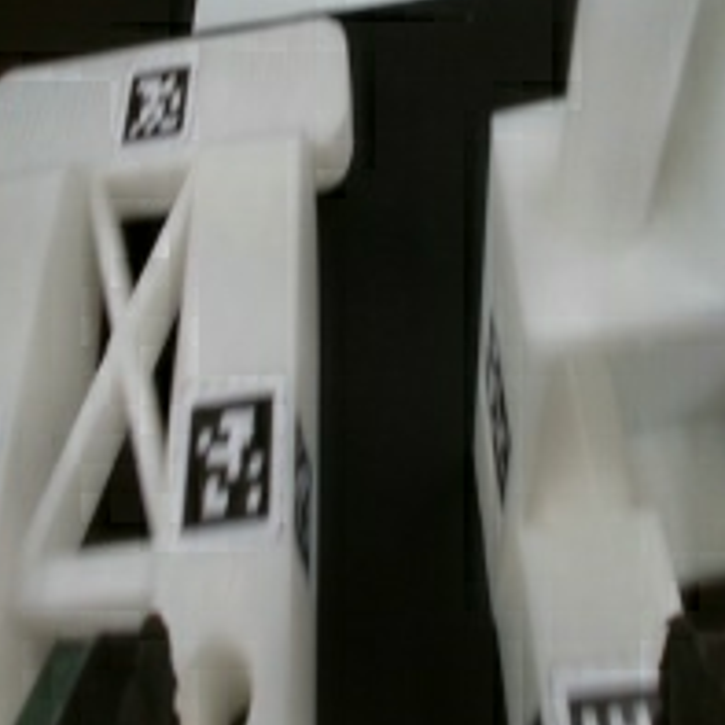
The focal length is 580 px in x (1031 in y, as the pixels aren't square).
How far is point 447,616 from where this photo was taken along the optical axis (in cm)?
14.8

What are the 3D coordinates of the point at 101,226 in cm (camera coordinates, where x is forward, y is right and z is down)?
(17.8, -7.9, -2.3)

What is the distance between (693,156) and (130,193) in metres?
0.161

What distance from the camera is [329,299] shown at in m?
0.186

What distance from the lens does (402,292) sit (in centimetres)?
18.4

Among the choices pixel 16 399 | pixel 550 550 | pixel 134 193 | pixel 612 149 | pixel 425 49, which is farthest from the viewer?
pixel 425 49

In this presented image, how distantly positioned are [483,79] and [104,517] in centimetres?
15.1

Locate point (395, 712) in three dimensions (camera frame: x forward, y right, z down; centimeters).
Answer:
(14.2, 0.8, 4.8)

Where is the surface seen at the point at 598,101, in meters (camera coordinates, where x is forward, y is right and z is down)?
(0.081, 0.033, -0.021)

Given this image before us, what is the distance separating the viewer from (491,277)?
116mm

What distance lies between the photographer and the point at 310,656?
14.2 centimetres

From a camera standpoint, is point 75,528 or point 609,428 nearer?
point 609,428

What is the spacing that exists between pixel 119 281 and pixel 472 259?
0.350 feet

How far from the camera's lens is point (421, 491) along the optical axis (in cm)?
16.1

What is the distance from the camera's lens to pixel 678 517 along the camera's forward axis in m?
0.150

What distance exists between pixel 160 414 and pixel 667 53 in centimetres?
13.5

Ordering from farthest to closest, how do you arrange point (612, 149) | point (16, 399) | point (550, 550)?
point (16, 399) > point (550, 550) > point (612, 149)

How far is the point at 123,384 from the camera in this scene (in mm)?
159

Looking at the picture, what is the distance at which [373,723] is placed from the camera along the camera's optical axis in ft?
0.464

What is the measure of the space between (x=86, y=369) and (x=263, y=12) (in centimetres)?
11.0

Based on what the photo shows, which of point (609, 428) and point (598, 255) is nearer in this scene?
point (598, 255)

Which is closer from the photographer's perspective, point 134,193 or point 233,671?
point 233,671

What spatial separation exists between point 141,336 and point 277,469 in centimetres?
5.5
